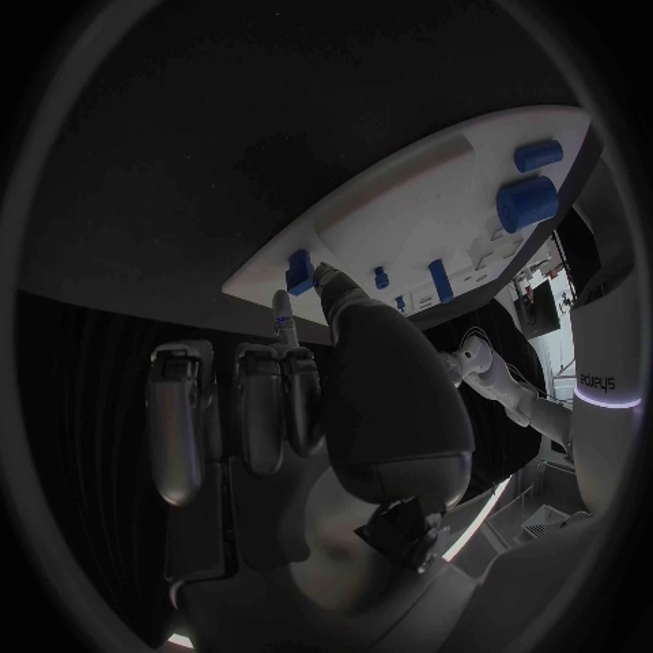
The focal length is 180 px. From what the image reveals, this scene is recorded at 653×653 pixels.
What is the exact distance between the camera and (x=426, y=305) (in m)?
0.35

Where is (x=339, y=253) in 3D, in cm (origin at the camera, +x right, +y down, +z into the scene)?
(1.3, -4.4, 13.4)

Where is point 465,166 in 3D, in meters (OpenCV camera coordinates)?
(0.084, -0.075, 0.071)

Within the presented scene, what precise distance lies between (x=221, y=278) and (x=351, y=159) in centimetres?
14.0

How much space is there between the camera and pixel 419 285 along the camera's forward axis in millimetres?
262

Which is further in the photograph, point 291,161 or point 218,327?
point 218,327

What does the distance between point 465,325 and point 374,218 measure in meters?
1.48

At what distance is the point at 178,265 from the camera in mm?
126

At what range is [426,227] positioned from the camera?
0.398 feet

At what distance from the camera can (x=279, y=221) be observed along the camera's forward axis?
4.74 inches

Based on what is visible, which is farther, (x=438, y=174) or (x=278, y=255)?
(x=278, y=255)

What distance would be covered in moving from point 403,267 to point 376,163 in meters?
0.10

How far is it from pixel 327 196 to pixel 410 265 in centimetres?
10.9

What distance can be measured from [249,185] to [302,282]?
0.218ft

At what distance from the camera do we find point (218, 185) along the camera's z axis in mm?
84

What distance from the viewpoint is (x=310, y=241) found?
0.14 meters

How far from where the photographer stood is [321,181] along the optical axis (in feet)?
0.33

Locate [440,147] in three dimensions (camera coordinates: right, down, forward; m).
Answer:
(0.068, -0.082, 0.073)

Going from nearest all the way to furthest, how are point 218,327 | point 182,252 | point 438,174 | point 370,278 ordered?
point 438,174 < point 182,252 < point 370,278 < point 218,327

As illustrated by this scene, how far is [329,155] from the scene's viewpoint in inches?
3.40

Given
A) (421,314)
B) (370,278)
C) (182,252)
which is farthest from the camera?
(421,314)

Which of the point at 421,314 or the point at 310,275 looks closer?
the point at 310,275

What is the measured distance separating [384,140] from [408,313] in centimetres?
36.2
